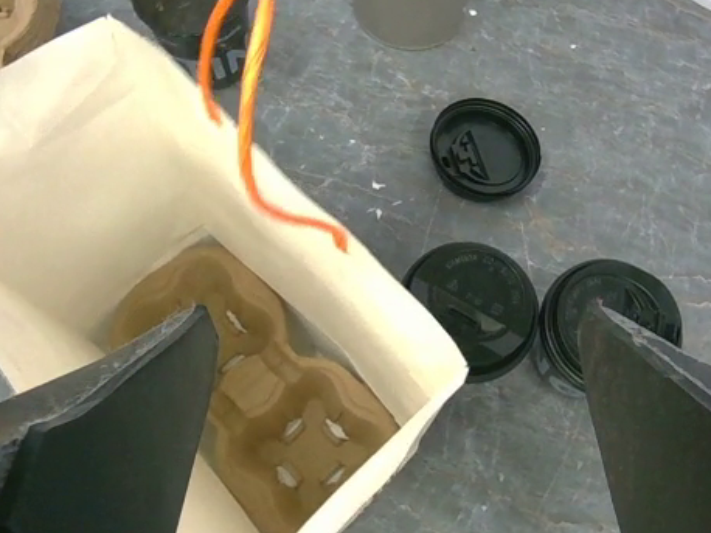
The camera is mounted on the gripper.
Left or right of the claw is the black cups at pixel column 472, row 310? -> right
